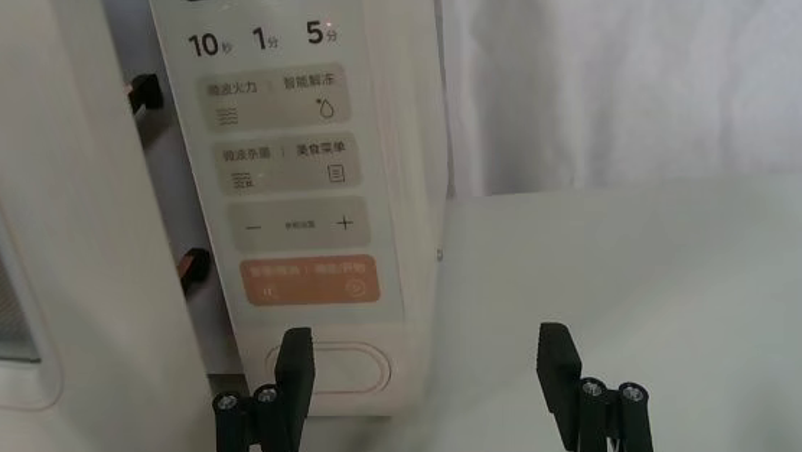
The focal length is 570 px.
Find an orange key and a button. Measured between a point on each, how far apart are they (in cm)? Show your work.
Orange key: pixel (306, 280), depth ≈ 23.8 cm
Button: pixel (335, 364), depth ≈ 25.2 cm
Gap in the image plane ≈ 4.2 cm
Depth gap = 25.2 - 23.8 = 1.4 cm
Straight-line distance = √(gap in the image plane² + depth gap²) = √(4.2² + 1.4²) = 4.4 cm
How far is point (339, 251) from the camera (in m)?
0.232
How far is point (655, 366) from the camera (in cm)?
29.1
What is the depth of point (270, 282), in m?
0.240
